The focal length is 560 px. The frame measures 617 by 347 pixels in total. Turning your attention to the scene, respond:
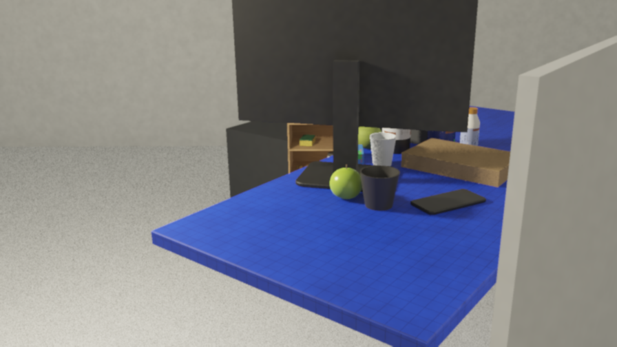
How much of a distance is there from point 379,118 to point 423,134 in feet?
1.169

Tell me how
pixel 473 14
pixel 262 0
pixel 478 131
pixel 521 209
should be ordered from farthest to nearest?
pixel 478 131 > pixel 262 0 > pixel 473 14 > pixel 521 209

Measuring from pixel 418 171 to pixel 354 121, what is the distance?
23.2 centimetres

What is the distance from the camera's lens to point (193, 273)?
279.2 cm

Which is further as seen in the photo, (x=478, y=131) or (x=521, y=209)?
(x=478, y=131)

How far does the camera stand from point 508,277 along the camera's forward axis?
2.068 ft

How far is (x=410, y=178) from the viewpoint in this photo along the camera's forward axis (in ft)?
4.385

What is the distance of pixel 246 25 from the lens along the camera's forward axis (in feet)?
4.221

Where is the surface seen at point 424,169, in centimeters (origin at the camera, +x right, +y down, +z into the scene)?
(28.4, -0.9, 137.8)

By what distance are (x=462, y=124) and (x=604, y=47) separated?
47.5 cm

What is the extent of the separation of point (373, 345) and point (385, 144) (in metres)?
1.128

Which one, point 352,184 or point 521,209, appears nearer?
point 521,209

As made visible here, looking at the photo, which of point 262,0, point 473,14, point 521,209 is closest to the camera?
point 521,209

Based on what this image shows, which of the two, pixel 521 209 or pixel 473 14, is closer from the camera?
pixel 521 209

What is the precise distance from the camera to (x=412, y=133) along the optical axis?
1.607m

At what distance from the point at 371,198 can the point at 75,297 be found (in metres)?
1.958

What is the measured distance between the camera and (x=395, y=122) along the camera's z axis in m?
1.267

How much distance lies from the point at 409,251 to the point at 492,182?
1.302ft

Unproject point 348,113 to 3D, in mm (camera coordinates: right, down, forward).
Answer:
(90, -133, 1262)

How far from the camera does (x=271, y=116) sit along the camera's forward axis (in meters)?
1.342

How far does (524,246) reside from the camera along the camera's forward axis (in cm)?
63.0

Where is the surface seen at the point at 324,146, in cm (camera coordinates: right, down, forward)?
(8.3, -13.6, 289.4)

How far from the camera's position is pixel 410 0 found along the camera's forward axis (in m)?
1.175
